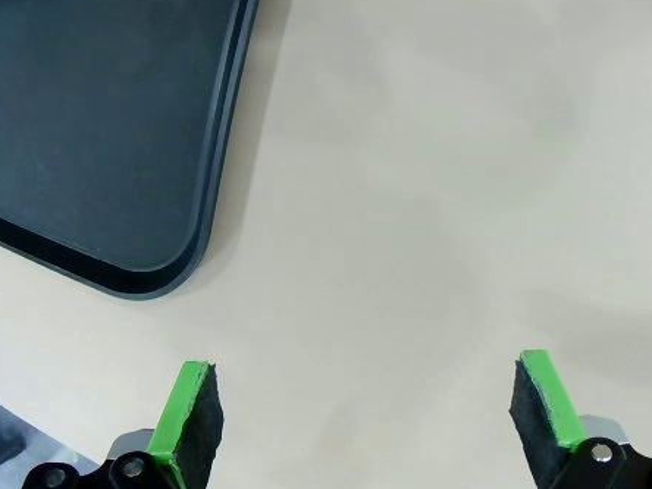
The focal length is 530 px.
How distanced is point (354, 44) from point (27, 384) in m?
0.35

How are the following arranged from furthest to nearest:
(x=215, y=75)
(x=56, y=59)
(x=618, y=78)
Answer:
(x=56, y=59), (x=215, y=75), (x=618, y=78)

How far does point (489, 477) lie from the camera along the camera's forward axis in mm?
302

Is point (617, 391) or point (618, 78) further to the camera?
point (617, 391)

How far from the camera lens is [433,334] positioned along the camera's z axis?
0.929ft

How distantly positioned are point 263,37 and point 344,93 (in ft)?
0.17

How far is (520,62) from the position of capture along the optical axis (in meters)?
0.23

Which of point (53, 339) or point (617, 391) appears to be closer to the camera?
point (617, 391)

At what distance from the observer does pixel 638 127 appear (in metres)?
0.23

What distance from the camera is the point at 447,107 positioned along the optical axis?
25.0 centimetres

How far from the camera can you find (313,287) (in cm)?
29.1

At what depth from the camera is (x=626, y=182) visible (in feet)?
0.78

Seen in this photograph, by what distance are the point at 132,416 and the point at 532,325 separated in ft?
0.90

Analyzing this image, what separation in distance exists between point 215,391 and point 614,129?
0.717 ft

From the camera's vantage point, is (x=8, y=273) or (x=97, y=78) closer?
(x=97, y=78)

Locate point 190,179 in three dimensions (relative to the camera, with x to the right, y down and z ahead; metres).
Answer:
(-0.075, -0.035, 0.287)

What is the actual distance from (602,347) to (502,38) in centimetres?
17.4

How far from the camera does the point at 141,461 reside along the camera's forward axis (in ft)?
0.32

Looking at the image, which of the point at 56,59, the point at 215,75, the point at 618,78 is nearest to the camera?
the point at 618,78

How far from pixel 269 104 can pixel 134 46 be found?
0.291 feet

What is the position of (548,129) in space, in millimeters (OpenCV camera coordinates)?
(109, -56, 241)

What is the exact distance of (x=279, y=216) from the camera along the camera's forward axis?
0.933 ft

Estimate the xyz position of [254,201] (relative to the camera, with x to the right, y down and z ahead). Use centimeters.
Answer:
(-3.9, -2.3, 28.5)
